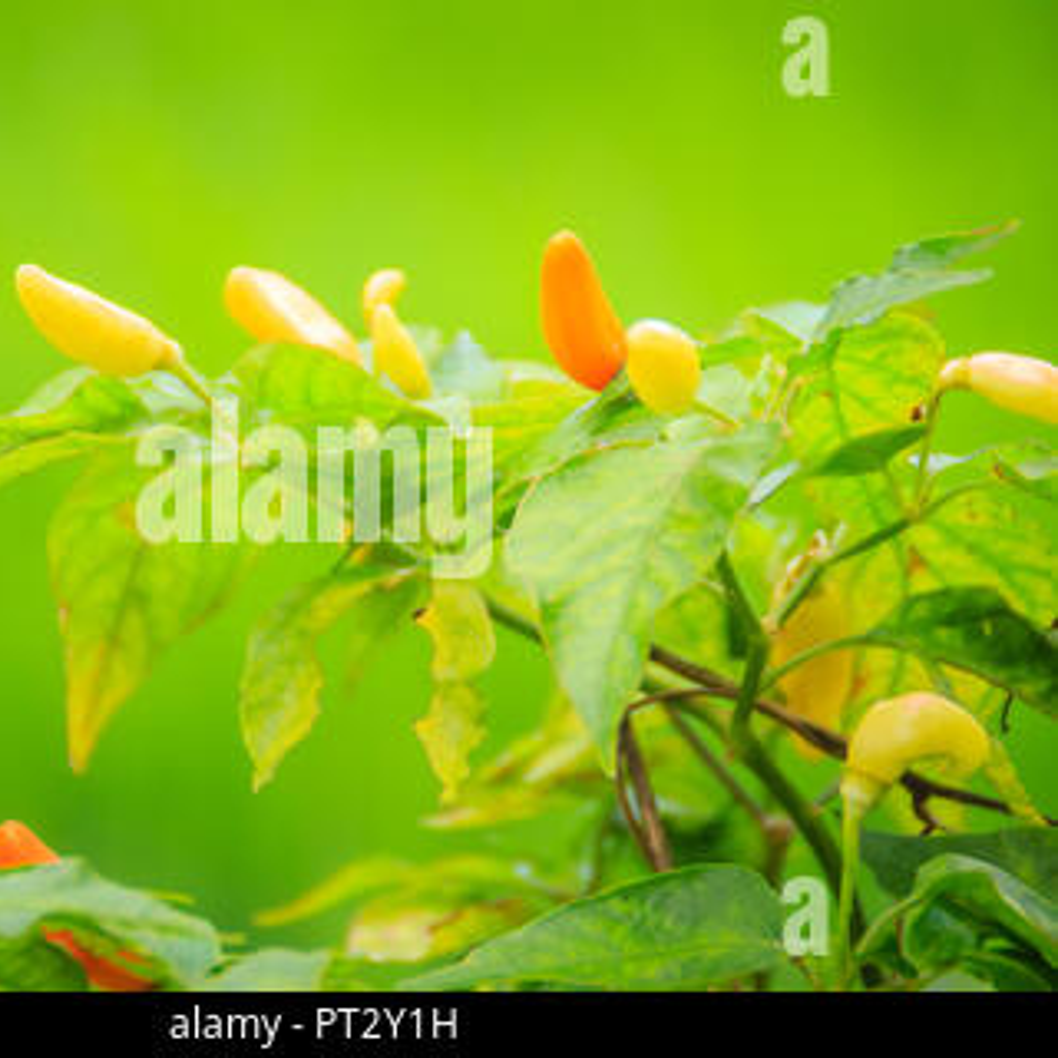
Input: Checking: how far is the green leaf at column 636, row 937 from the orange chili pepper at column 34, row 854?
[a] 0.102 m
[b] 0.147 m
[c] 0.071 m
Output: a
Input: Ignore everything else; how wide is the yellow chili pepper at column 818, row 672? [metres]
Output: 0.015 m
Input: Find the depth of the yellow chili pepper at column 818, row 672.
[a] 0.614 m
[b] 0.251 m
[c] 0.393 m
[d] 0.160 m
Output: c
